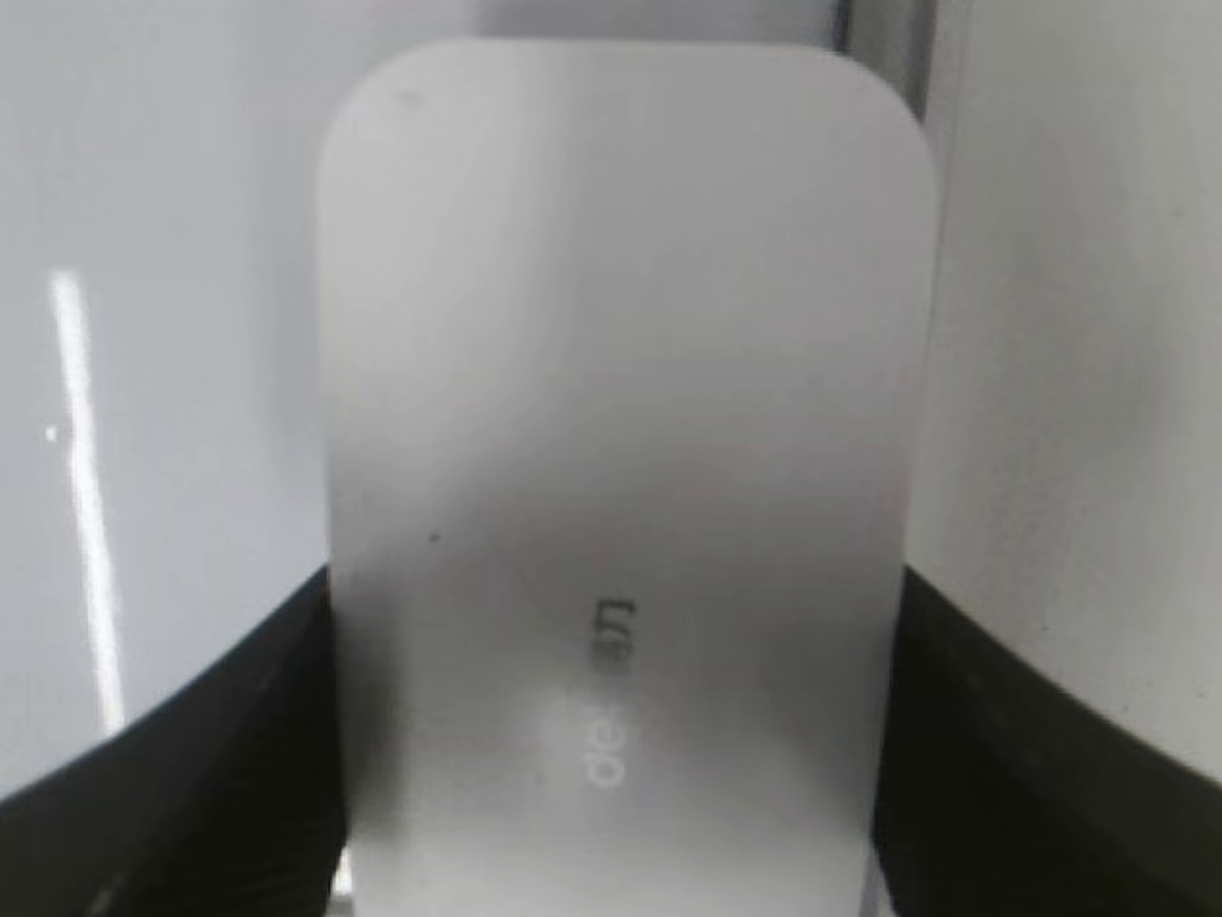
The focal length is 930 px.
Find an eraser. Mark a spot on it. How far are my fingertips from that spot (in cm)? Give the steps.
Where the fingertips would meet: pixel (606, 620), depth ≈ 12.1 cm
Eraser: pixel (611, 383), depth ≈ 9.2 cm
Forward = object depth - fingertip depth = 9.2 - 12.1 = -2.9 cm
Right of the fingertips ≈ 0.1 cm
Down from the fingertips ≈ -2.9 cm
Straight-line distance = √(forward² + right² + down²) = √((-2.9)² + 0.1² + (-2.9)²) = 4.1 cm
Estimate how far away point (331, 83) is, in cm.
15.6
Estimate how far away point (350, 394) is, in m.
0.094
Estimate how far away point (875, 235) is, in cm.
9.0
